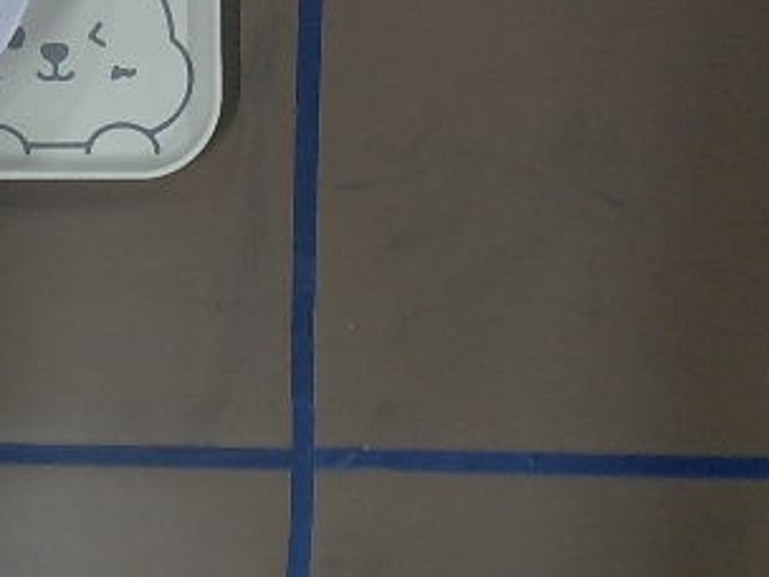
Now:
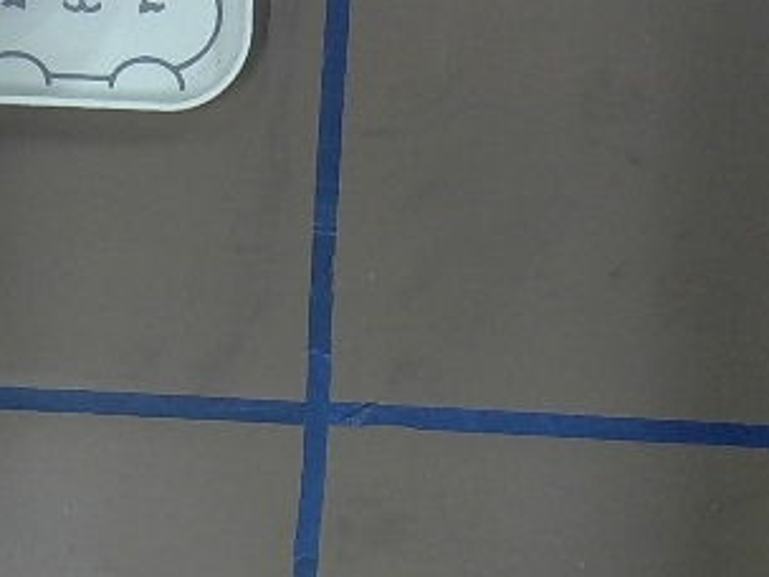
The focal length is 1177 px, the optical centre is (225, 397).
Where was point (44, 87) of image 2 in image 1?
[23, 158]
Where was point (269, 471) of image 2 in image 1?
[258, 515]
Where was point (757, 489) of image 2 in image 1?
[737, 519]
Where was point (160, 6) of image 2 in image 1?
[132, 71]
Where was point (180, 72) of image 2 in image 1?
[155, 136]
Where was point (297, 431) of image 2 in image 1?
[284, 476]
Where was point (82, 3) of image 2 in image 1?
[55, 73]
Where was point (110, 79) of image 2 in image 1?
[87, 146]
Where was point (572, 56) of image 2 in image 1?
[547, 99]
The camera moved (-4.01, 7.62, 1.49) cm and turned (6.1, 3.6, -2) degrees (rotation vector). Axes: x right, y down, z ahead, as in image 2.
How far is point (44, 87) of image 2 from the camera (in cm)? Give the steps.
Same point in image 1: (23, 158)
Lens distortion: small
Without the rotation = (23, 158) rotated by (-6.1, -3.6, 2) degrees = (-44, 276)
Parallax in y = 276 - 87 = 189 px
Pixels from centre = 276 - 397 = -121 px
Depth = (focal length · move down - pixels from centre · move ahead) / parallax = (1177 · 7.62 - (-121) · 1.49) / 189 = (8968.74 - (-180.29)) / 189 = 9149.03 / 189 = 48.4 cm
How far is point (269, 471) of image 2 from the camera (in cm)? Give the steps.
Same point in image 1: (258, 515)
Lens distortion: small
Without the rotation = (258, 515) rotated by (-6.1, -3.6, 2) degrees = (177, 643)
Parallax in y = 643 - 471 = 172 px
Pixels from centre = 643 - 397 = 246 px
Depth = (focal length · move down - pixels from centre · move ahead) / parallax = (1177 · 7.62 - 246 · 1.49) / 172 = (8968.74 - 366.54) / 172 = 8602.2 / 172 = 50.0 cm
